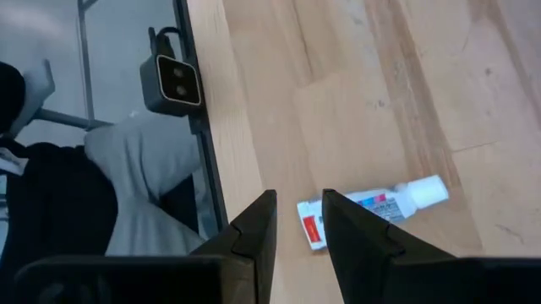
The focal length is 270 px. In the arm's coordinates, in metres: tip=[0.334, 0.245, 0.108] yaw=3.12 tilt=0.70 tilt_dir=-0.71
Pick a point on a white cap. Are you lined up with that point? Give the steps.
White cap: at (427, 189)
Where the gripper would land if lowered vertically: (364, 187)
Offset right in the picture: about 0.040 m
Offset up in the picture: about 0.001 m
Picture right, in the arm's axes = (cos(yaw), sin(yaw)) = (cos(3.12), sin(3.12)) = (-1.000, 0.022)
Picture up, in the arm's axes = (-sin(yaw), cos(yaw)) = (-0.022, -1.000)
Move = offset right * picture right + offset up * picture up = 0.040 * (-1.000, 0.022) + 0.001 * (-0.022, -1.000) = (-0.040, 0.000) m
Goal = tip + move = (0.334, 0.245) + (-0.040, 0.000) = (0.294, 0.245) m
Length of the move = sqrt((-0.040)^2 + 0.000^2) = 0.040 m
Lined up (within 0.02 m)? 0.040 >= 0.02, so no
